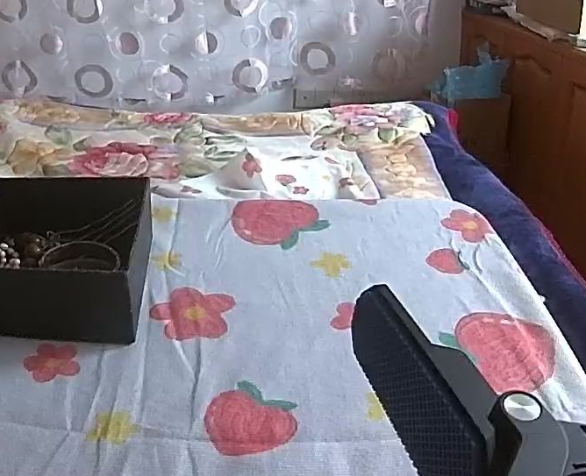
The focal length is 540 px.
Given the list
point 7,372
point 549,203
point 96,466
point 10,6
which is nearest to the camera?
point 96,466

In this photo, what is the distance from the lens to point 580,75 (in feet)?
4.73

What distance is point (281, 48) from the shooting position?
2109mm

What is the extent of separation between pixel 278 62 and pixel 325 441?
2036 mm

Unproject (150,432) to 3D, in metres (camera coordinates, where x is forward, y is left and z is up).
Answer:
(0.267, 0.068, -0.105)

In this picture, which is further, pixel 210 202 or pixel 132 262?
pixel 210 202

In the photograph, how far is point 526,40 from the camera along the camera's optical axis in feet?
5.57

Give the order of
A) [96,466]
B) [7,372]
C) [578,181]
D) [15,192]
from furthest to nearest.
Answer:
[578,181] > [15,192] > [7,372] > [96,466]

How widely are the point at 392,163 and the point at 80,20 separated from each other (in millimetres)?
1450

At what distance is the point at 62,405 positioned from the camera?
273 millimetres

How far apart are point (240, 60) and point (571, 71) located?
4.258 feet

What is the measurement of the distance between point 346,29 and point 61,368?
204.5cm

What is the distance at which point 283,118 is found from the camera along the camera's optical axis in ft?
4.81

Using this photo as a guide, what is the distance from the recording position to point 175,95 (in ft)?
7.04

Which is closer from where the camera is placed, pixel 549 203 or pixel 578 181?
pixel 578 181

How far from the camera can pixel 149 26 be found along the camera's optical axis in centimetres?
197.8

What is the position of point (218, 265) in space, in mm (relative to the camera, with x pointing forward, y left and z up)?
(406, 55, -20)

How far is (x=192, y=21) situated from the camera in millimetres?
1996

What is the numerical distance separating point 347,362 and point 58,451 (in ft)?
0.56

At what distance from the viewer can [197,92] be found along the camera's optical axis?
2.15 m

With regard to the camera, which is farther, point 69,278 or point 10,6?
point 10,6

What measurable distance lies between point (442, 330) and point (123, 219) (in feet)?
0.80

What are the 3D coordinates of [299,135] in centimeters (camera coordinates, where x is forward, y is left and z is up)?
(136.6, -1.9, 25.8)
